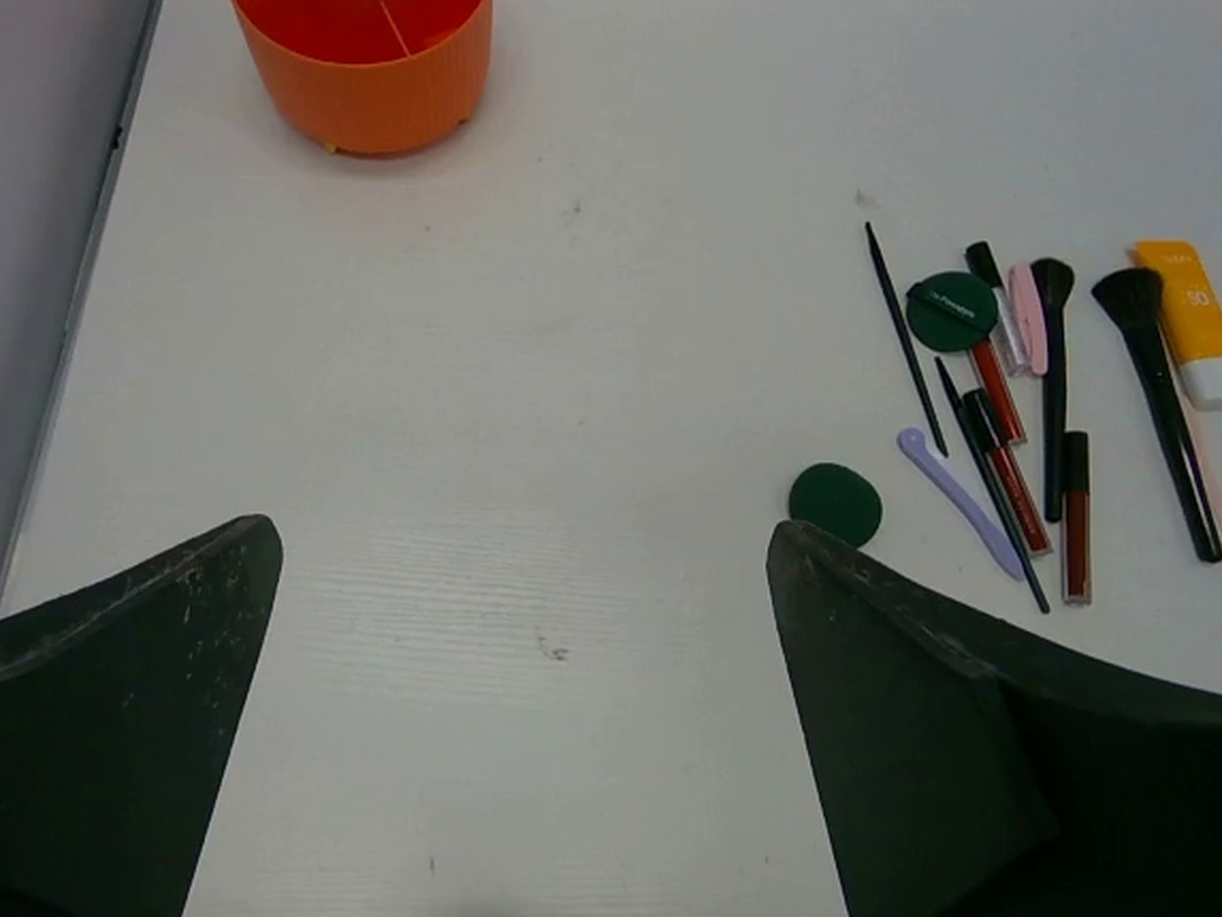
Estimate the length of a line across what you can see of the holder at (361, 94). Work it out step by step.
True span: about 13.5 cm
Edges: (246, 35), (491, 35)
Span in pixels = 491 - 246 = 245 px
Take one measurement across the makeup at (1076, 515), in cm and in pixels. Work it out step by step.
True span: about 10.1 cm
Edges: (1076, 431), (1076, 602)
Span in pixels = 602 - 431 = 171 px
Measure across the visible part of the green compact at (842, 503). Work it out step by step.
True span: about 5.2 cm
Edges: (794, 481), (879, 520)
Span in pixels = sqrt((879 - 794)^2 + (520 - 481)^2) = 94 px
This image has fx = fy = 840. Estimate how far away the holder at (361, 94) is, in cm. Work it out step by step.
Depth = focal length * true span / span in pixels = 840 * 13.5 / 245 = 46.3 cm
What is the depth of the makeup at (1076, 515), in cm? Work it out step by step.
Depth = focal length * true span / span in pixels = 840 * 10.1 / 171 = 49.6 cm
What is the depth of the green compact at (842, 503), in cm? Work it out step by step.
Depth = focal length * true span / span in pixels = 840 * 5.2 / 94 = 46.5 cm
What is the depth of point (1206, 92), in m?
0.59
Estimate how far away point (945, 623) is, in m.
0.09
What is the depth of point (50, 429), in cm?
46.0
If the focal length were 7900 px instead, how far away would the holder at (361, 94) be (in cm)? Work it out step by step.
Depth = focal length * true span / span in pixels = 7900 * 13.5 / 245 = 435.3 cm
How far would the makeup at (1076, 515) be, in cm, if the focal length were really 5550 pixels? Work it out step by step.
Depth = focal length * true span / span in pixels = 5550 * 10.1 / 171 = 327.8 cm
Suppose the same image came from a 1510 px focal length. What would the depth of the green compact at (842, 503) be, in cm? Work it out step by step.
Depth = focal length * true span / span in pixels = 1510 * 5.2 / 94 = 83.5 cm
